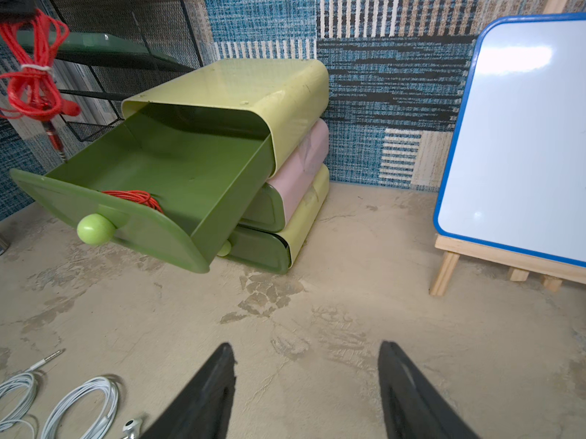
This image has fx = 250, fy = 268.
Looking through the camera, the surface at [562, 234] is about 23.9 cm away.
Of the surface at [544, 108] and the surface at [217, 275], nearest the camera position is the surface at [544, 108].
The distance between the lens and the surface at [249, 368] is 28.6 cm.
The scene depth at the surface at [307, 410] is 25.1 cm.
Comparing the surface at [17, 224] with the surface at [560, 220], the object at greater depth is the surface at [17, 224].
